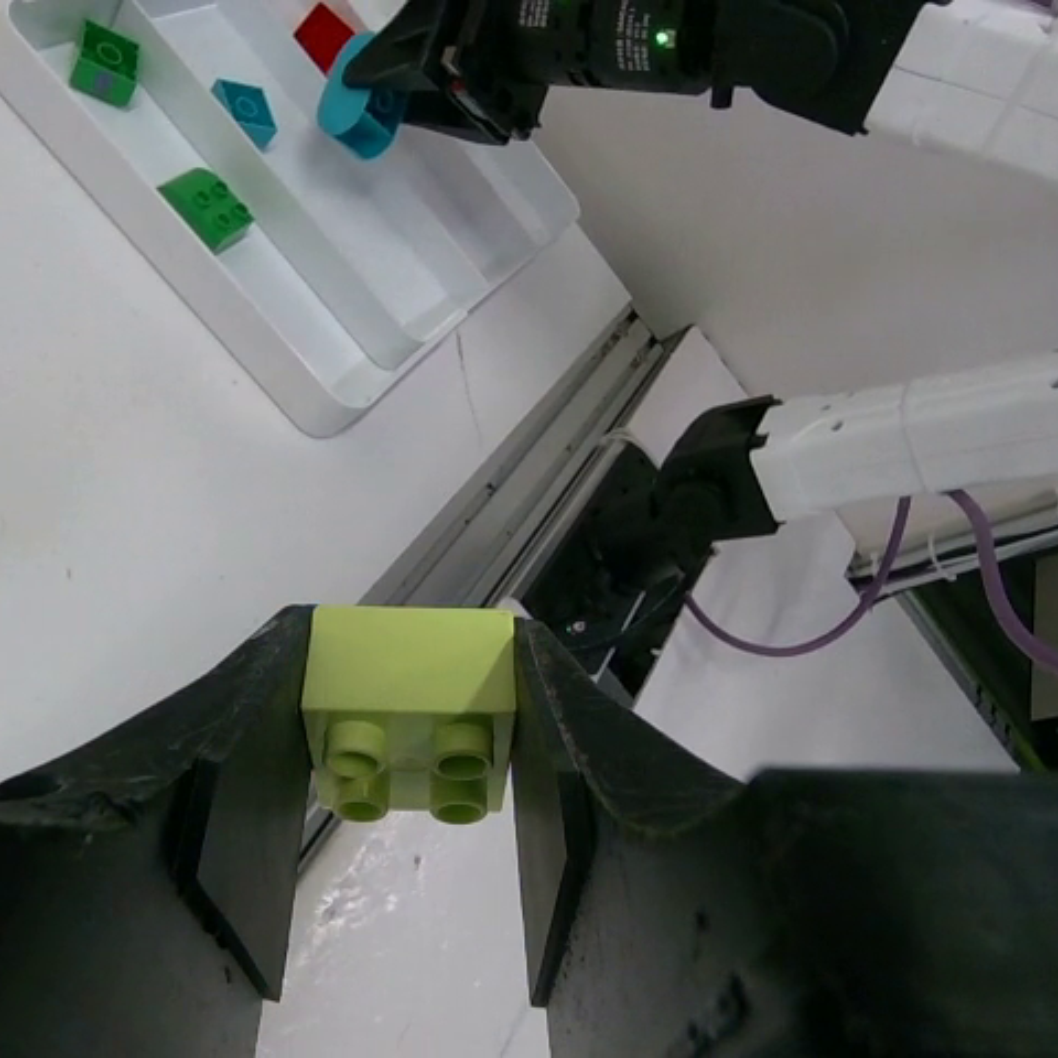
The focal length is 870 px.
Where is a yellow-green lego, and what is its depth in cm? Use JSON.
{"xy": [411, 688], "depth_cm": 12.7}
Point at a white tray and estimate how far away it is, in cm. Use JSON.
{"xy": [439, 230], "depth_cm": 59.6}
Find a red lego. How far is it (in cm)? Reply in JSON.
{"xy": [322, 34], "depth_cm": 59.1}
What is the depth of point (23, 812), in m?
0.061
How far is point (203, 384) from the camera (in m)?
0.468
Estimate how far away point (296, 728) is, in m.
0.120
